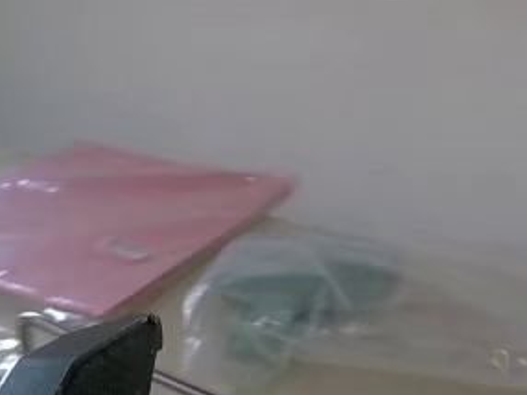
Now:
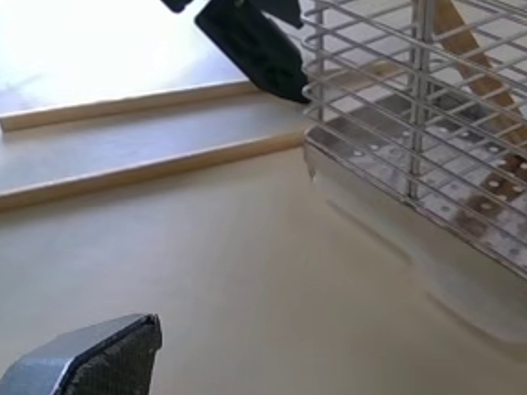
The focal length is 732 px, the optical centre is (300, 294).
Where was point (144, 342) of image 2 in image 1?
on the gripper
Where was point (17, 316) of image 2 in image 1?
out of view
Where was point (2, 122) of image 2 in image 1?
out of view
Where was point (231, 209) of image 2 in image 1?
out of view
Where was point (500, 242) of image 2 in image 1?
out of view
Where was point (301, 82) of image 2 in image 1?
out of view
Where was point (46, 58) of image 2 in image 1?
out of view
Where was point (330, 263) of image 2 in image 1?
out of view
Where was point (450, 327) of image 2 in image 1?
out of view
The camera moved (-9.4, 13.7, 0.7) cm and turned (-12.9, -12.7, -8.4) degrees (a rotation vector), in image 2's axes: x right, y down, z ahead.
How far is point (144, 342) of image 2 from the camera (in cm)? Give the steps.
In image 1: it moves with the camera, so can't triangulate
Depth by eye ≈ 9.7 cm
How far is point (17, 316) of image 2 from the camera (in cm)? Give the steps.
In image 1: out of view, so can't triangulate
Depth by eye ≈ 26.8 cm
